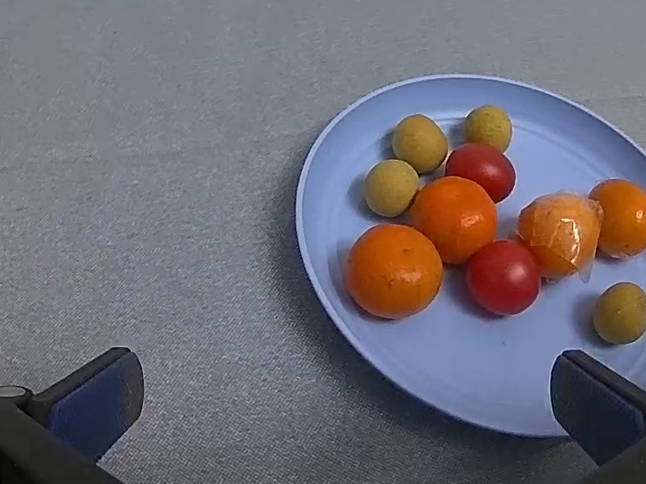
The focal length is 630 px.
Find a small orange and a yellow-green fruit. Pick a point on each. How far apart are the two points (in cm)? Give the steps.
Small orange: at (454, 212), depth ≈ 26.8 cm
Yellow-green fruit: at (389, 185), depth ≈ 28.2 cm
Gap in the image plane ≈ 3.0 cm
Depth gap = 28.2 − 26.8 = 1.4 cm
Straight-line distance = √(gap in the image plane² + depth gap²) = √(3.0² + 1.4²) = 3.3 cm
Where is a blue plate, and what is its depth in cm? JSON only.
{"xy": [483, 368], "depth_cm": 25.1}
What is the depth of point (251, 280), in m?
0.267
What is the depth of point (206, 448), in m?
0.218
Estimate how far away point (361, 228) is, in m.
0.284
